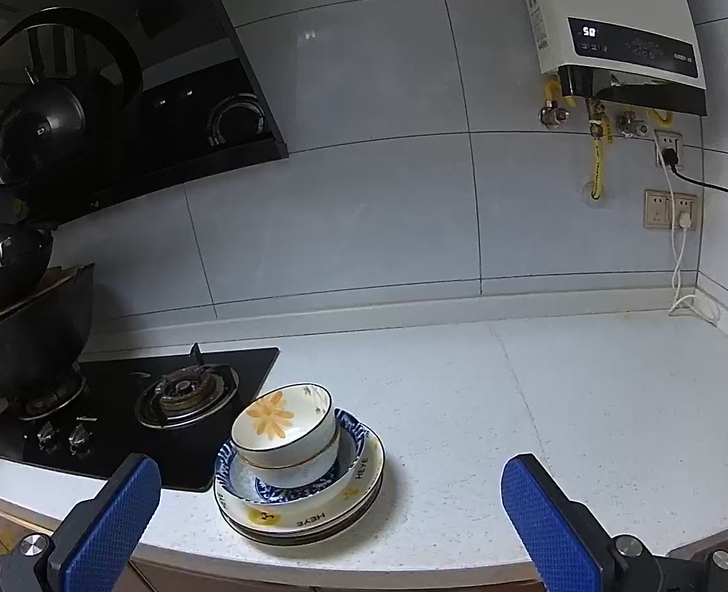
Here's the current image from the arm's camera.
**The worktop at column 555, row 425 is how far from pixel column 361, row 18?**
77.2 centimetres

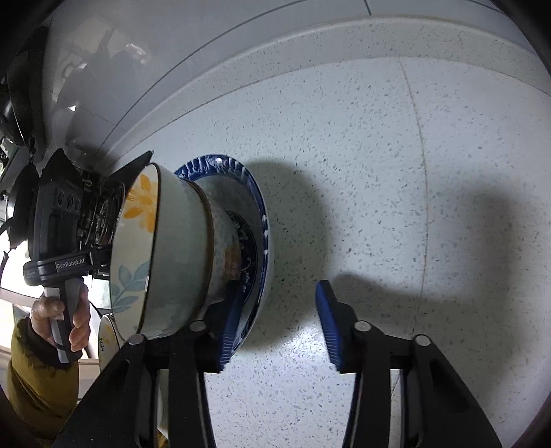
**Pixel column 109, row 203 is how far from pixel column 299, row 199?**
48.3 centimetres

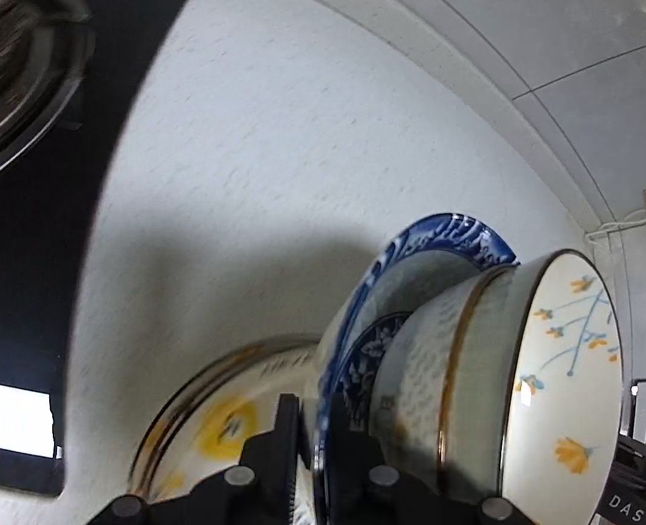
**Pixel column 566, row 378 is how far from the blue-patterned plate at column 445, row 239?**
9.8 centimetres

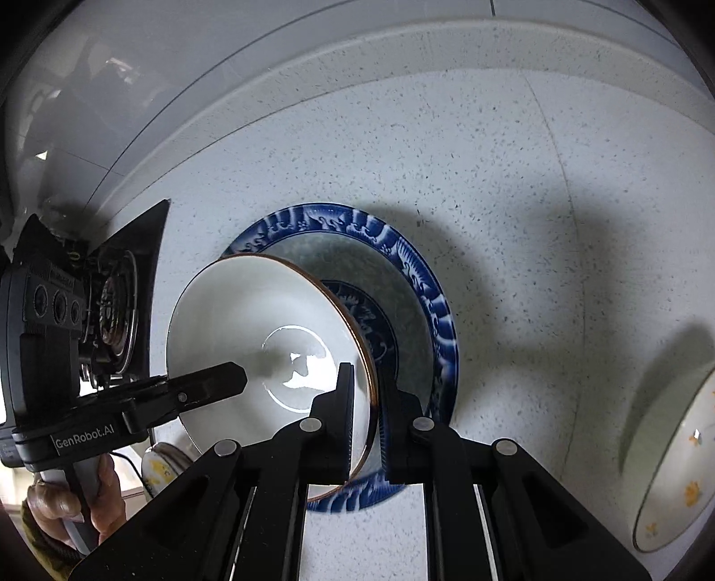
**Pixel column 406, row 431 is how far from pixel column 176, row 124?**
42.1 centimetres

